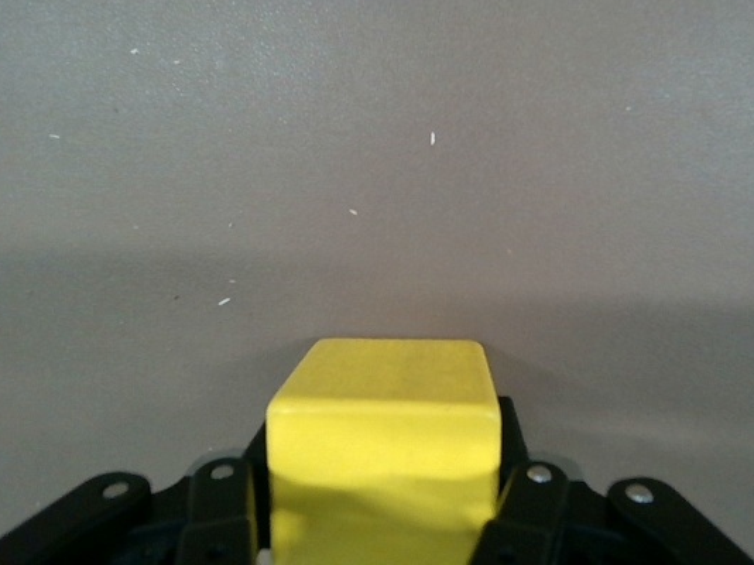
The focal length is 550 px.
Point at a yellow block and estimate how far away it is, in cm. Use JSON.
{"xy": [383, 427], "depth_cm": 11.6}
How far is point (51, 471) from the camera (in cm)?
17.0
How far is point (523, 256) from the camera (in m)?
0.157
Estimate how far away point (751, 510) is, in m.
0.160
